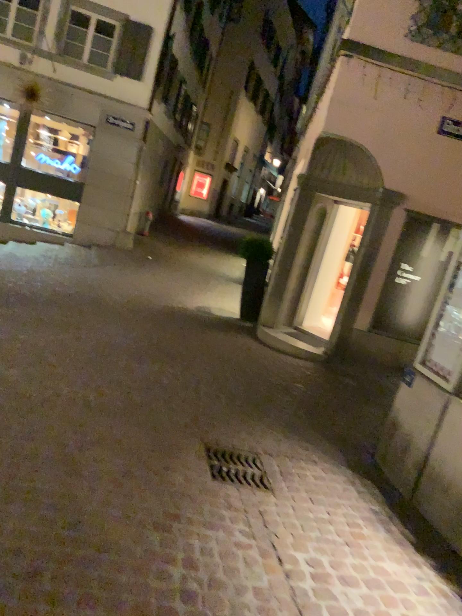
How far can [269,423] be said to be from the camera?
4090 mm

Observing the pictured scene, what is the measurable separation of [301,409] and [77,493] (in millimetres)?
2540

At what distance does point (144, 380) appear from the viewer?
14.3 ft

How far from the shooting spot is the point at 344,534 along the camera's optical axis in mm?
2697

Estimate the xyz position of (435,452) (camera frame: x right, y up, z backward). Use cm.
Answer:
(128, -94, -319)

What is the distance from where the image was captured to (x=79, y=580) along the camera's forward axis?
184cm

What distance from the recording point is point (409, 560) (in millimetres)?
2588

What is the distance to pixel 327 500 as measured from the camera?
3051 millimetres

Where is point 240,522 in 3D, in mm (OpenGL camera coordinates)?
(52, -1103, -2557)

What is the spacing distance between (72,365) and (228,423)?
1.40 meters

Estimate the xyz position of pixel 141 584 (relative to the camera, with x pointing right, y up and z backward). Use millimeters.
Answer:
(-328, -1054, -1905)

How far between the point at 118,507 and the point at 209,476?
2.36 feet

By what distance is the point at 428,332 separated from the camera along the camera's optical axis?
3.64 meters

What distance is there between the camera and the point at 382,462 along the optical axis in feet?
12.2

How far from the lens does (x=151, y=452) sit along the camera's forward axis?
3.06 m

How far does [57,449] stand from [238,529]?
1.06 meters
